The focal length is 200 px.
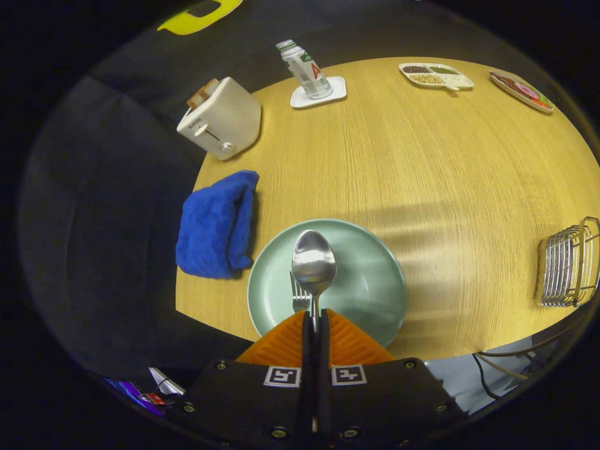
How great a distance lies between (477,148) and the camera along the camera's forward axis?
20.3cm

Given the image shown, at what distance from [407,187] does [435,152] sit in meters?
0.087

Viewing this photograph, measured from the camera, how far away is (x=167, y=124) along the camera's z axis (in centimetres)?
73.5

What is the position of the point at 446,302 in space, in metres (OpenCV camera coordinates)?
(0.164, 0.099, 0.172)

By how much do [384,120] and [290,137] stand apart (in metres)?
0.189

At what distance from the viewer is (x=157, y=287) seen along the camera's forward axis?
1.787 feet

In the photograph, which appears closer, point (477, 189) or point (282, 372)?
point (282, 372)

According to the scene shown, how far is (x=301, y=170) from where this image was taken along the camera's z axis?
335 mm

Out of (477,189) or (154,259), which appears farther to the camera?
(154,259)

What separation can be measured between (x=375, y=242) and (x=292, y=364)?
0.558ft

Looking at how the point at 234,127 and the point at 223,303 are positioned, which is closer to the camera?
the point at 223,303

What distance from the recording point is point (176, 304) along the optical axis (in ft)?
1.198

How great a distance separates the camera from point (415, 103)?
0.924 feet

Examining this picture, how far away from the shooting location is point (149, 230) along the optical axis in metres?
0.607

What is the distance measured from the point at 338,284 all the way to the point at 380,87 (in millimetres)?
478

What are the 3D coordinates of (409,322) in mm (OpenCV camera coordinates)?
(122, 127, 185)

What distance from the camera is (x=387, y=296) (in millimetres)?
194

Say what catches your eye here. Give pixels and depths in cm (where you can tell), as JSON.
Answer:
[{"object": "folded blue towel", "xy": [215, 226], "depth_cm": 27.6}, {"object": "round pale-green plate", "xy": [372, 282], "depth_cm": 21.2}, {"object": "light wooden table", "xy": [444, 169], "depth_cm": 22.4}, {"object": "shiny metal spoon", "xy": [314, 264], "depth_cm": 14.8}, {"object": "cream toaster", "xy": [221, 119], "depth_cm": 33.2}, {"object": "small dish", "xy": [521, 91]}]
